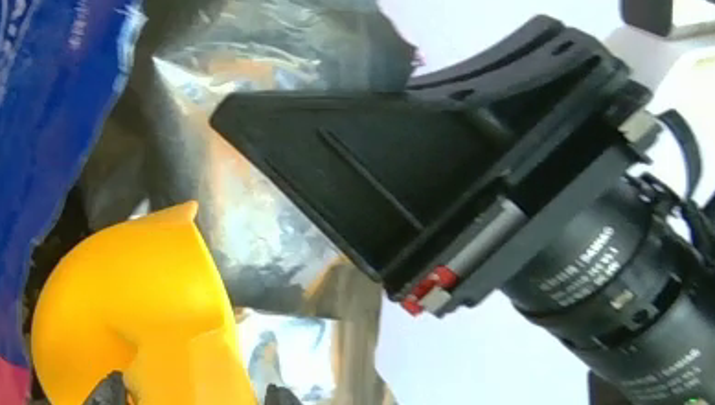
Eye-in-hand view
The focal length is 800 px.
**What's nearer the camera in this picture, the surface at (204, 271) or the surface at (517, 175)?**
the surface at (204, 271)

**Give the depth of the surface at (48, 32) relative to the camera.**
5.7 in

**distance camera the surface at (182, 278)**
6.6 in

